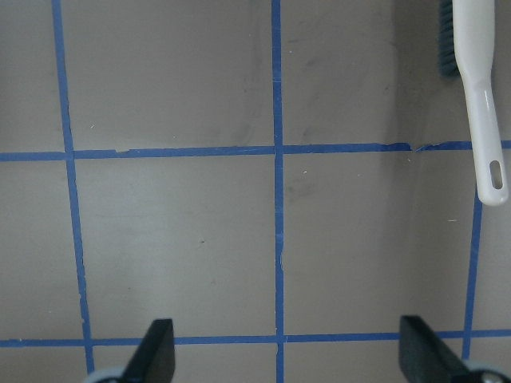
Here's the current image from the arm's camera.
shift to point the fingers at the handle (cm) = right 21.1 and up 8.3
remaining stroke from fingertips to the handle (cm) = 20.5
